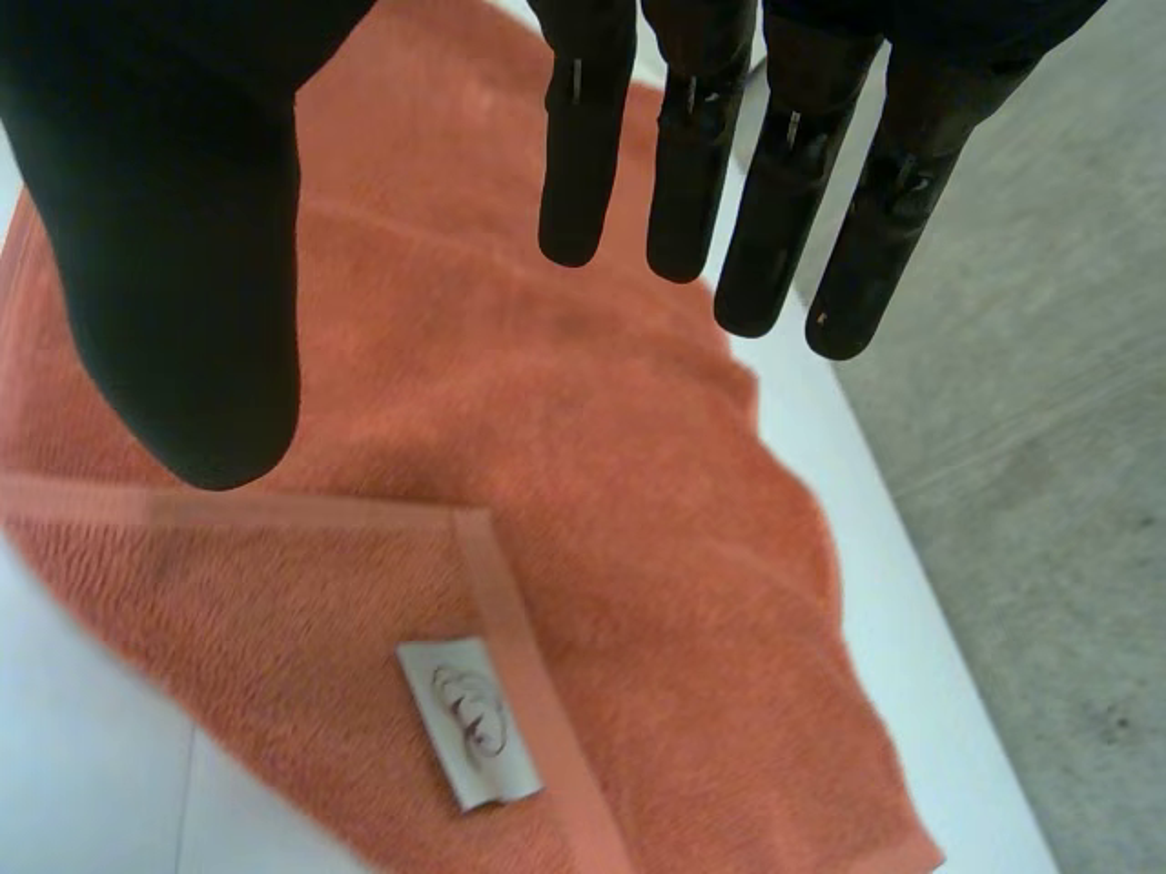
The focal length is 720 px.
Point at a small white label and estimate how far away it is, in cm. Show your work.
Location: (467, 718)
Edge pixels: (437, 643), (501, 800)
Size in pixels = sqrt((501 - 437)**2 + (800 - 643)**2) = 170 px
Actual size ~ 5.3 cm
Depth = focal length * actual size / size in pixels = 720 * 5.3 / 170 = 22.4 cm
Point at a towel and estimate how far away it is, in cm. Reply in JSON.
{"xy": [702, 729], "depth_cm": 30.1}
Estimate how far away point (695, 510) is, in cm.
38.1
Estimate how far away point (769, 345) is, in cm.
61.5
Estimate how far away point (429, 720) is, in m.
0.224
